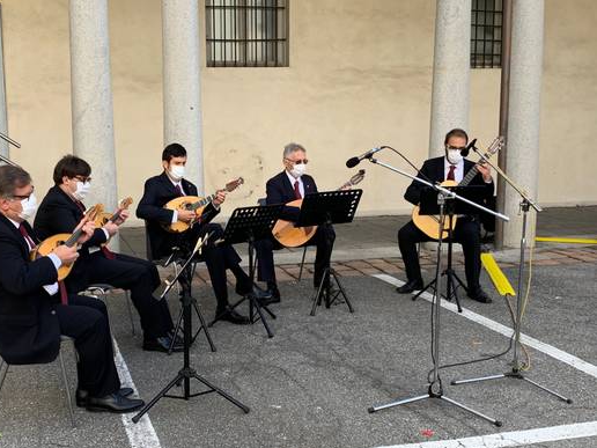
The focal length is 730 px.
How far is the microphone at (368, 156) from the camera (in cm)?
451.2
